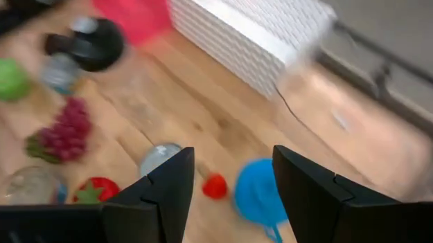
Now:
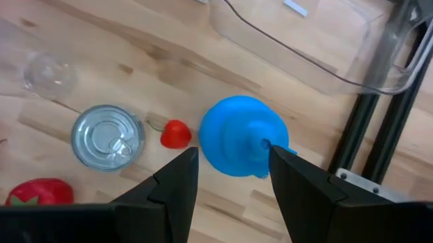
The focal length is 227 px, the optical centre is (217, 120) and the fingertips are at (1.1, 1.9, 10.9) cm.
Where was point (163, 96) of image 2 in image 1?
[215, 154]
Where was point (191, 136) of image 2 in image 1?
[226, 192]
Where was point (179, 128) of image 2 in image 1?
[218, 182]
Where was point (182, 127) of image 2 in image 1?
[221, 182]
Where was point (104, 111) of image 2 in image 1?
[171, 147]
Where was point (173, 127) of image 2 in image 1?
[214, 179]
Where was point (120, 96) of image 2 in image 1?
[186, 143]
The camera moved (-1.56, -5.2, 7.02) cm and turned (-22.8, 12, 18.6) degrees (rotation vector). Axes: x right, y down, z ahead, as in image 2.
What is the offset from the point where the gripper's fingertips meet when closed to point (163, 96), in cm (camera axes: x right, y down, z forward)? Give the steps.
Match in image 1: (215, 154)
Lens distortion: small
Corrected for the turn = (215, 154) rotated by (22.8, -12, -18.6) degrees = (163, 70)
Parallax in y = 70 - 96 = -26 px
Pixels from centre = 70 - 120 = -50 px
Depth = (focal length * move down - pixels from centre * move ahead) / parallax = (227 * (-5.2) - (-50) * 7.02) / (-26) = (-1180.4 - (-351)) / (-26) = -829.4 / (-26) = 31.9 cm
Right of the camera = (x - centre x) * depth / focal length = (163 - 217) * 31.9 / 227 = -7.6 cm
Down from the camera = (y - centre y) * depth / focal length = (96 - 120) * 31.9 / 227 = -3.4 cm
Offset = (right, down, depth) - fingertips = (-7.6, -3.4, 31.9) - (1.1, 1.9, 10.9) = (-8.7, -5.3, 21.0) cm
Between the fingers? no
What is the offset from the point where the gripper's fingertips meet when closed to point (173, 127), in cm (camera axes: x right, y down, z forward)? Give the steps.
Match in image 1: (214, 179)
Lens distortion: small
Corrected for the turn = (214, 179) rotated by (22.8, -12, -18.6) degrees = (171, 94)
Parallax in y = 94 - 127 = -33 px
Pixels from centre = 94 - 120 = -26 px
Depth = (focal length * move down - pixels from centre * move ahead) / parallax = (227 * (-5.2) - (-26) * 7.02) / (-33) = (-1180.4 - (-182.52)) / (-33) = -997.88 / (-33) = 30.2 cm
Right of the camera = (x - centre x) * depth / focal length = (173 - 217) * 30.2 / 227 = -5.9 cm
Down from the camera = (y - centre y) * depth / focal length = (127 - 120) * 30.2 / 227 = 0.9 cm
Offset = (right, down, depth) - fingertips = (-5.9, 0.9, 30.2) - (1.1, 1.9, 10.9) = (-7.0, -1.0, 19.3) cm
Between the fingers? no
